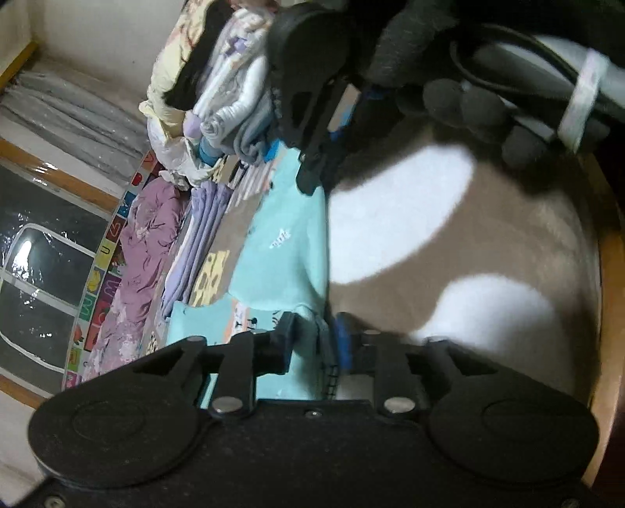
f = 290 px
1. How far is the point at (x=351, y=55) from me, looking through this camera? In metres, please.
Close to 0.12 metres.
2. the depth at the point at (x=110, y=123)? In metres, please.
It's about 1.44 metres away.
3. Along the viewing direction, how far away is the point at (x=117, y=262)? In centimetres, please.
Roughly 148 centimetres.
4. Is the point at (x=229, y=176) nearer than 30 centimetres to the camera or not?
No.
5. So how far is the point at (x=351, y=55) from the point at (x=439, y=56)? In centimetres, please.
Best guess: 5 centimetres.
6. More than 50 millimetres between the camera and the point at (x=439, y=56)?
Yes.
